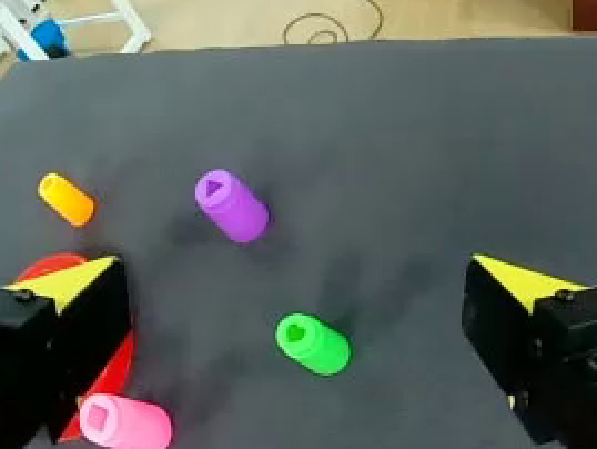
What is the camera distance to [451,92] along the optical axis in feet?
1.148

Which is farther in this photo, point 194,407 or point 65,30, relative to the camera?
point 65,30

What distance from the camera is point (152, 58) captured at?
1.795 feet

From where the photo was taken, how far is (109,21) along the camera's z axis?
227.5 centimetres

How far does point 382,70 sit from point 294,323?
24.3 cm

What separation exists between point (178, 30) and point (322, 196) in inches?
75.04

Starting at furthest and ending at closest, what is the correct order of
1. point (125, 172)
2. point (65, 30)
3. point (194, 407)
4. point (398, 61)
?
1. point (65, 30)
2. point (125, 172)
3. point (398, 61)
4. point (194, 407)

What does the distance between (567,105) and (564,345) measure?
298 mm

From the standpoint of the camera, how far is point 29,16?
241.1cm

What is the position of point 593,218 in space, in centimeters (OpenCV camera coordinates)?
(18.7, 0.7, 26.0)

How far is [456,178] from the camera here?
316 mm

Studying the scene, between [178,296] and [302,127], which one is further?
[302,127]

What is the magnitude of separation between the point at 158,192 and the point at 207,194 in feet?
0.377

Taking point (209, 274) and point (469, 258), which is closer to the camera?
point (469, 258)

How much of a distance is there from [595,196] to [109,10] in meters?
2.711

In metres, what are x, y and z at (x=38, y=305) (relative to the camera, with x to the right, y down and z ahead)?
(-0.048, 0.018, 0.078)

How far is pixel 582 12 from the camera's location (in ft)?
3.491

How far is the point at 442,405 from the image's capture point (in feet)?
0.829

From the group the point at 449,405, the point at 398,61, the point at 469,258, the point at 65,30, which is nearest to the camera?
the point at 449,405

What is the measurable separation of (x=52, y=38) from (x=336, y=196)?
8.088 ft

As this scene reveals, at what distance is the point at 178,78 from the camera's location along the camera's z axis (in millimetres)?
501

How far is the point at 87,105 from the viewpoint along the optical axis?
0.553 metres

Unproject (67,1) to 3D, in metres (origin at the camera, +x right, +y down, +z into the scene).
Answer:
(-1.657, -1.467, 2.740)
